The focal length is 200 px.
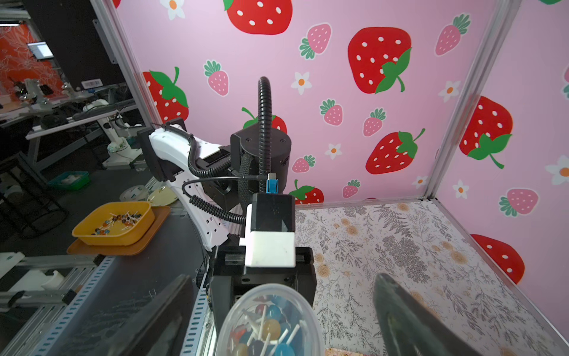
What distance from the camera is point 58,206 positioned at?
222.6 centimetres

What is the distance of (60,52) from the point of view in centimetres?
58.3

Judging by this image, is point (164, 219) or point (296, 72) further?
point (164, 219)

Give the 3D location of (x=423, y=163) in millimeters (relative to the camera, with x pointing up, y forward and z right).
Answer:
(39, 780, 559)

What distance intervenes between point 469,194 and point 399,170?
0.22m

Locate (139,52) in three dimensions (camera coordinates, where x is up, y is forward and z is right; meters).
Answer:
(0.329, 0.576, -0.411)

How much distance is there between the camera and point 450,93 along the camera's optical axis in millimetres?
640

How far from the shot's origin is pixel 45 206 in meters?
2.23

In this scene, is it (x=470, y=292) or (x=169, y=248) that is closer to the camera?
(x=470, y=292)

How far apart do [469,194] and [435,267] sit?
277mm

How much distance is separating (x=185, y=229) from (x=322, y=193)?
1.849 feet

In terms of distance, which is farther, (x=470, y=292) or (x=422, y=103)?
(x=422, y=103)

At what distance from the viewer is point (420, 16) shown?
0.53m

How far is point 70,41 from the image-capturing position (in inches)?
23.10

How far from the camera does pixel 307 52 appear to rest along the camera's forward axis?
57.7 centimetres

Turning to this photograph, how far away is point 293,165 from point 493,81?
63.8 cm

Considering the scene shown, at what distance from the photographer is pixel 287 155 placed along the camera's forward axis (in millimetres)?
214

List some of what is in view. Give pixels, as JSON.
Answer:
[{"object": "candies", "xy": [271, 329]}]
